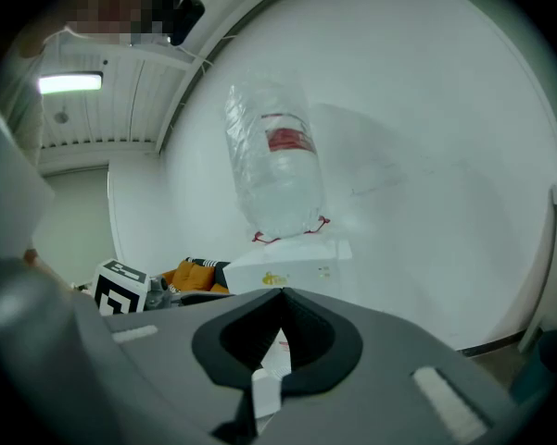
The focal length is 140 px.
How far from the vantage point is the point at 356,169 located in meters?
0.451

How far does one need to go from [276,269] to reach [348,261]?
12.9 cm

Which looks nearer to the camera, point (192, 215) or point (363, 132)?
point (363, 132)

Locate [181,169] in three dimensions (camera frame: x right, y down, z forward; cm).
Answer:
(-124.2, -67.1, 153.1)

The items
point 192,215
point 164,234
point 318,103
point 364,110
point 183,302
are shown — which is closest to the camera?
point 183,302

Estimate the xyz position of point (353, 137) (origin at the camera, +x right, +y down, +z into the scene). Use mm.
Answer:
(275, -317, 432)

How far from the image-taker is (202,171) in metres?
1.162

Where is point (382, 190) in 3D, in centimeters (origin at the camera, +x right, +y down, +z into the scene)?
(35.8, -11.3, 40.9)

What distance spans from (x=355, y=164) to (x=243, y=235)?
764 millimetres

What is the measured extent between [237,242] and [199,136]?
43.63 inches

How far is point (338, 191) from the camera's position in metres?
0.504

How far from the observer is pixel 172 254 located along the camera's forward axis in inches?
81.24

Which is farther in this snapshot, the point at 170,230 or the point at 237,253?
the point at 170,230

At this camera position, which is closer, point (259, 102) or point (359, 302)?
point (259, 102)

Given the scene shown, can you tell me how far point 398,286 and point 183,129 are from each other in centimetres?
246.9

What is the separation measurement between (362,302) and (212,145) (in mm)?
1427

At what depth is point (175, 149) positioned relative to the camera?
5.395 ft

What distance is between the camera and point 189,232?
1588 mm

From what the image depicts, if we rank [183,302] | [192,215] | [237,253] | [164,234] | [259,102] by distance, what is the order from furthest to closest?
[164,234] > [192,215] > [237,253] > [259,102] > [183,302]

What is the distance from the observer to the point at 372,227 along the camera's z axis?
17.73 inches

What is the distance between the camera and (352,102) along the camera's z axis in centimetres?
39.8

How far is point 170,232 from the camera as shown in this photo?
2127mm

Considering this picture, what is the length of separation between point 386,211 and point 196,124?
1.773 m
